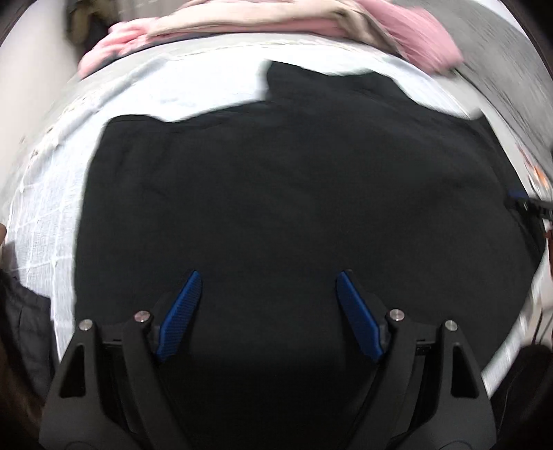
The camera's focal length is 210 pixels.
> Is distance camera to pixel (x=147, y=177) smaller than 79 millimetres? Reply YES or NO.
NO
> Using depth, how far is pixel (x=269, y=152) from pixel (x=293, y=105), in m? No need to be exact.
0.08 metres
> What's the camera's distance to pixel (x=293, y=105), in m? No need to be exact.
0.20 metres
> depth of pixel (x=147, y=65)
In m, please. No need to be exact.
0.31 metres
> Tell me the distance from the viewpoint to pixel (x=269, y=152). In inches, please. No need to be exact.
7 inches
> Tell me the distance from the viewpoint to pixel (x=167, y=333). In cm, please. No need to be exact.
7 centimetres
